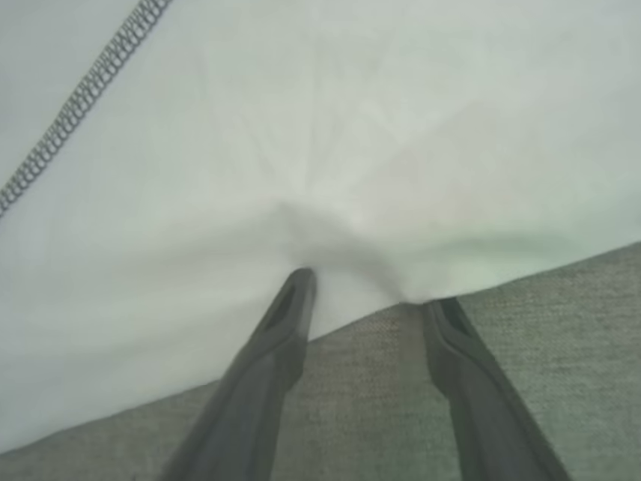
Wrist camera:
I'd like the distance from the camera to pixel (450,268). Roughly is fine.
approximately 10 centimeters
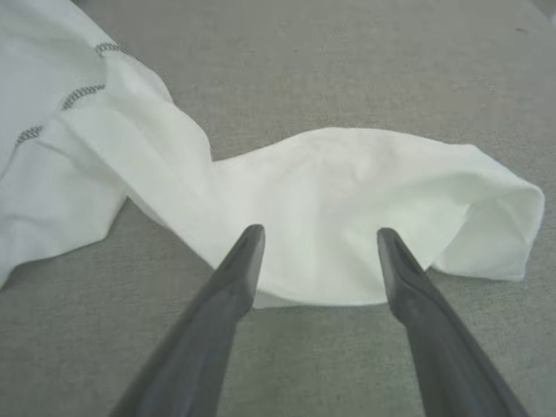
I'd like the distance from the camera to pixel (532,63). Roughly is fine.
approximately 22 centimeters
